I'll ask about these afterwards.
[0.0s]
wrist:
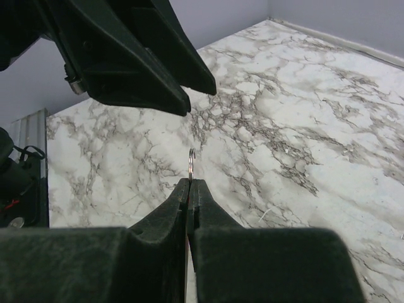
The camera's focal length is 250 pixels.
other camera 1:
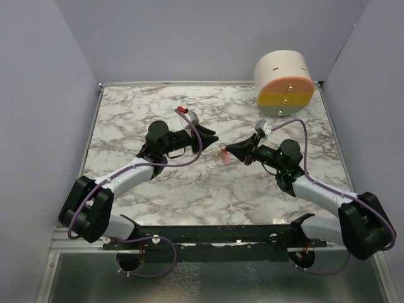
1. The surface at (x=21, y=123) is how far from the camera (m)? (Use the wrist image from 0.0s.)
0.655
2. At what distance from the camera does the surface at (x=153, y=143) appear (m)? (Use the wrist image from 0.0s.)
0.488
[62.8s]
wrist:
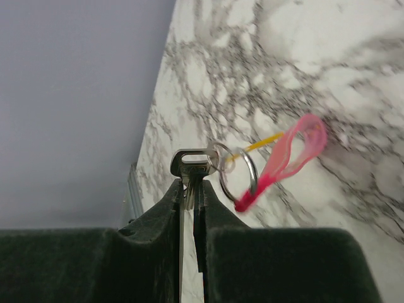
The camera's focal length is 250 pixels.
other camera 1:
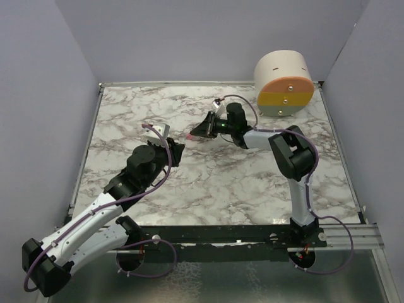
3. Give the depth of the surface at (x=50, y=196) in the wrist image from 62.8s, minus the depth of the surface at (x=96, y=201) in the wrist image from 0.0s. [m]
0.281
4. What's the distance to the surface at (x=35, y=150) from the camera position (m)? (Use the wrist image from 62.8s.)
0.610
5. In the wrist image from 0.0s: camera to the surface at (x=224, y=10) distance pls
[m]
0.738
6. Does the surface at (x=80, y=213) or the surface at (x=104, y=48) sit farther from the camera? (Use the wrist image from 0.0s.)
surface at (x=80, y=213)
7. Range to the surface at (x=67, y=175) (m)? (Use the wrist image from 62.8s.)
0.681
